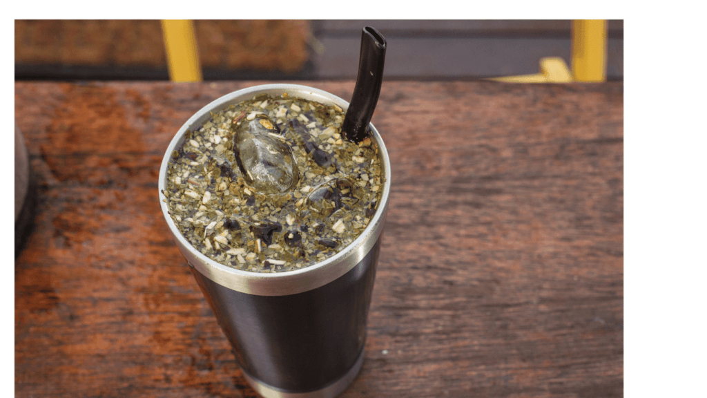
(1) With the gripper opened to 2 centimetres, will the black metal straw located at x=365, y=84 fit between the fingers?
Solution: yep
(2) What length does the metal cup located at x=291, y=303 have?
Solution: about 12.8 centimetres
(3) how far away is the black metal straw located at x=365, y=84 from the camera in this shot
Solution: about 27.4 centimetres
(4) What's the depth to the metal cup located at x=291, y=303?
Solution: about 27.6 centimetres
(5) How far into the scene is the ice cube located at x=264, y=157, counting from the camera?
Solution: about 28.4 centimetres
(6) What's the grasp width for the ice cube located at x=264, y=157?
Solution: about 2.1 centimetres
(7) What is the distance between the black metal straw located at x=365, y=84 and the metal cup located at x=291, y=303, measured point to point?
Solution: about 8.8 centimetres
